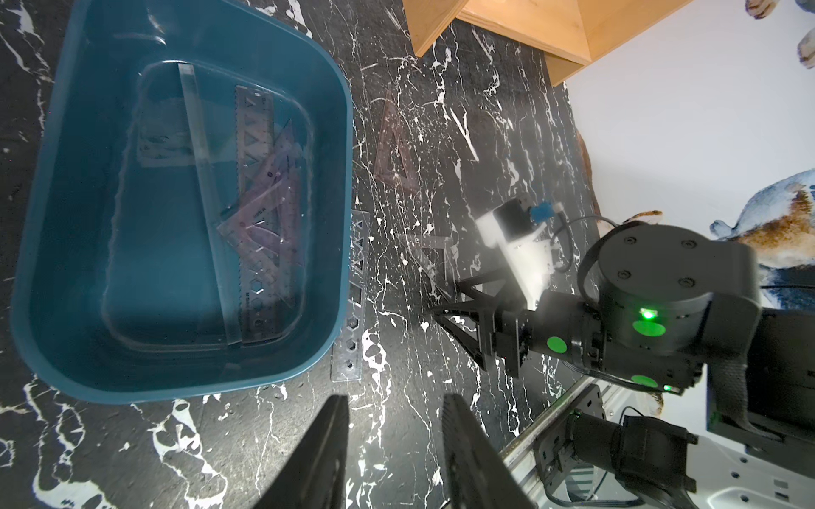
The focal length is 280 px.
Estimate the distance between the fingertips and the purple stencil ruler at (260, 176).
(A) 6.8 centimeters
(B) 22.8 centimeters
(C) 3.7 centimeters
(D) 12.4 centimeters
(B)
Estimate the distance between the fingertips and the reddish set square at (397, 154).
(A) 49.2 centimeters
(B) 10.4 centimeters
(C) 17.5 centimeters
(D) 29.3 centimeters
(D)
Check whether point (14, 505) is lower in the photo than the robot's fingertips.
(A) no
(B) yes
(B)
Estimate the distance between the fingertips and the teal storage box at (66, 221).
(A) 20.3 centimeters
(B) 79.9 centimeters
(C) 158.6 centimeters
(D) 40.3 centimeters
(A)
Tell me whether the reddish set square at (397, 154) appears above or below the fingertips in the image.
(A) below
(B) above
(B)
